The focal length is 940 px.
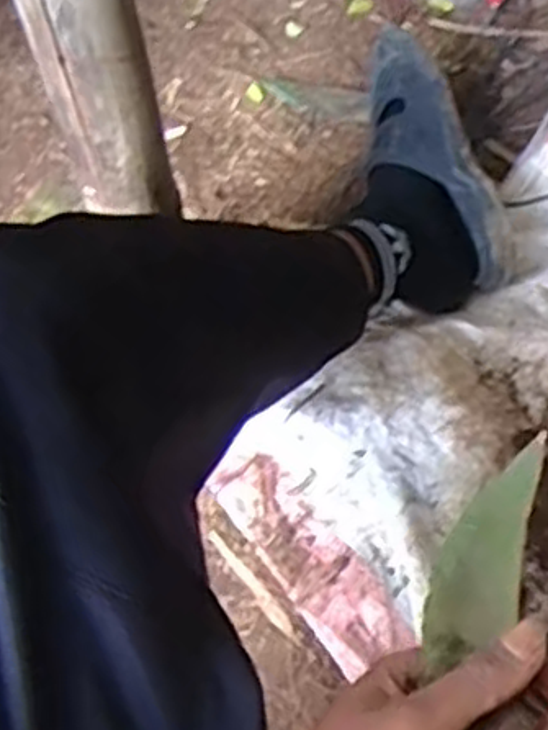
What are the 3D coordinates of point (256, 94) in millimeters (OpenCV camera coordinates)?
(-21, -308, 1048)

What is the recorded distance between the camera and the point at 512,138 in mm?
959

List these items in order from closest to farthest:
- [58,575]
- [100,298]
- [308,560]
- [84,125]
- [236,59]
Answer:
[58,575] < [100,298] < [84,125] < [308,560] < [236,59]

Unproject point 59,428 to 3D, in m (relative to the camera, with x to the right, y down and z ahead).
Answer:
(-0.098, 0.027, 0.447)

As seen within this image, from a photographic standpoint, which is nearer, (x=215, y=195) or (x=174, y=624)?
(x=174, y=624)

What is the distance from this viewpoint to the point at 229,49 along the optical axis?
1099 mm

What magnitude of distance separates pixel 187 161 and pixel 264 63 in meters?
0.175

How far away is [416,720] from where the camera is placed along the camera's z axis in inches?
14.36

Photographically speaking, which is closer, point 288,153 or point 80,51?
point 80,51

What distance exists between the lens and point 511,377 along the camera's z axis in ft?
2.661

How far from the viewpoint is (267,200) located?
38.04 inches

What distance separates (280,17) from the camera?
1.118m

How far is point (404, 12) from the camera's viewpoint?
1.092 meters

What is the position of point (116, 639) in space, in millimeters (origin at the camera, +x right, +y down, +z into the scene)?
(-67, 116, 434)

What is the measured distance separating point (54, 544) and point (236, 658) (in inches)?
3.76

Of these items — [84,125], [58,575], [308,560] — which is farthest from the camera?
[308,560]

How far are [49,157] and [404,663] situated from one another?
0.766 meters

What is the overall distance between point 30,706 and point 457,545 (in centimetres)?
19.1

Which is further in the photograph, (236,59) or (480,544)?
(236,59)

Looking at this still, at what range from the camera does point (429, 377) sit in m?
0.810

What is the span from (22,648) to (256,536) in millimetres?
370

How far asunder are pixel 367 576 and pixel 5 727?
385mm

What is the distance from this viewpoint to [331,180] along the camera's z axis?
0.971 metres
